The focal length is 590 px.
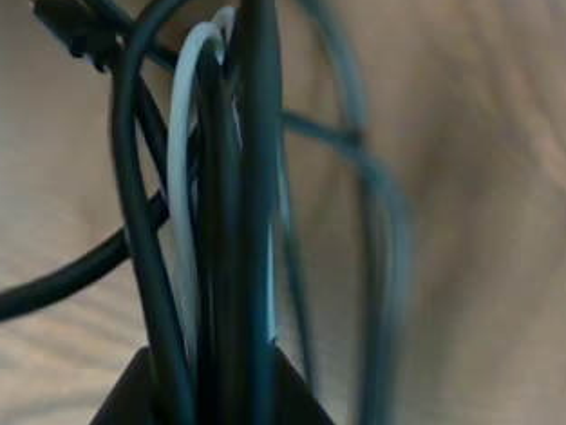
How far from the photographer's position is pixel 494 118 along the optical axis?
0.962ft

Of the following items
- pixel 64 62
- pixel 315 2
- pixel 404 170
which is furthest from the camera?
pixel 404 170

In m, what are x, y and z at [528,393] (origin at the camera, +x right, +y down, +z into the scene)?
(0.199, 0.147, 0.521)

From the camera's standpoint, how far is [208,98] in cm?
8.9

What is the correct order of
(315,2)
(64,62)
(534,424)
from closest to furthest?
(64,62) → (315,2) → (534,424)

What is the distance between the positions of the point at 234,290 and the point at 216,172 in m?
0.018

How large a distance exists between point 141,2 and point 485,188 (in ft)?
0.721

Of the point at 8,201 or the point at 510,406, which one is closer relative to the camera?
the point at 8,201

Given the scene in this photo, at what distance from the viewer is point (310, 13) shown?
0.647ft

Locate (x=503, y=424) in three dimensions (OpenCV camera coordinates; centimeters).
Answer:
(17.9, 17.3, 52.1)

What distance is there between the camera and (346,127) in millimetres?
235

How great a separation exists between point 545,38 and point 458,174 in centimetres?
7.4

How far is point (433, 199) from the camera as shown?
296 millimetres

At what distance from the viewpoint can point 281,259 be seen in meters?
0.250

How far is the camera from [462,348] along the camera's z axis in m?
0.401

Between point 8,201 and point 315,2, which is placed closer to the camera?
point 8,201

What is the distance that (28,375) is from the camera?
0.652ft

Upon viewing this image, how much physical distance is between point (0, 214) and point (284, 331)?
15.0 cm

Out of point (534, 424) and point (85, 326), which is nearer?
point (85, 326)

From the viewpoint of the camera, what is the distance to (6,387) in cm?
19.6

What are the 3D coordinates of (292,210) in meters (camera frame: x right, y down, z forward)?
(0.003, -0.001, 0.239)

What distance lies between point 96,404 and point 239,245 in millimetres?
173

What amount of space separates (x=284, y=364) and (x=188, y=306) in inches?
0.63
